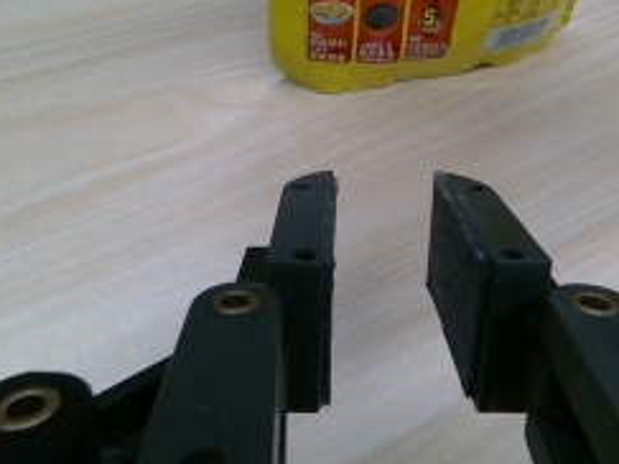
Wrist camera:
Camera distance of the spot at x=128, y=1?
Depth: 24.9 centimetres.
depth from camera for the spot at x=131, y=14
24.4 centimetres.
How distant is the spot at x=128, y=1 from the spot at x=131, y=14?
Somewhere around 1.0 centimetres.
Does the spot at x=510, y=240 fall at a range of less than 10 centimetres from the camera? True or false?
true
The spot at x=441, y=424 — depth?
It's 14.7 centimetres away.
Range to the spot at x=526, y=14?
Looks like 19.8 centimetres.
